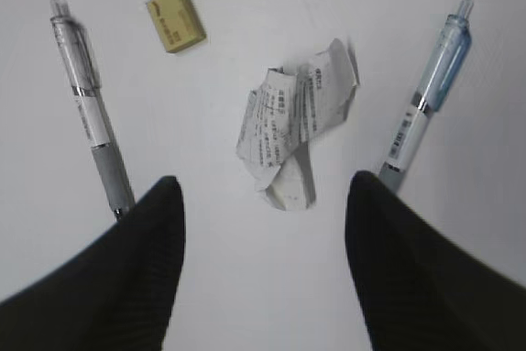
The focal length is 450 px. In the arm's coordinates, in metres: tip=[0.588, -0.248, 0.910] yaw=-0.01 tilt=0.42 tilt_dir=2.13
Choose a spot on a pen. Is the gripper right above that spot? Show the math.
Pen: at (454, 39)
Spot straight below the gripper: (316, 142)
Error right in the image: about 0.068 m
Error up in the image: about 0.053 m
Image right, in the arm's axes = (cos(yaw), sin(yaw)) = (cos(-0.01), sin(-0.01)) = (1.000, -0.010)
Image up, in the arm's axes = (-sin(yaw), cos(yaw)) = (0.010, 1.000)
Move = error right * image right + error up * image up = 0.068 * (1.000, -0.010) + 0.053 * (0.010, 1.000) = (0.069, 0.052) m
Target = tip + move = (0.588, -0.248) + (0.069, 0.052) = (0.657, -0.196) m
Distance to move = sqrt(0.069^2 + 0.052^2) = 0.086 m
Lined up (within 0.02 m)? 0.086 >= 0.02, so no
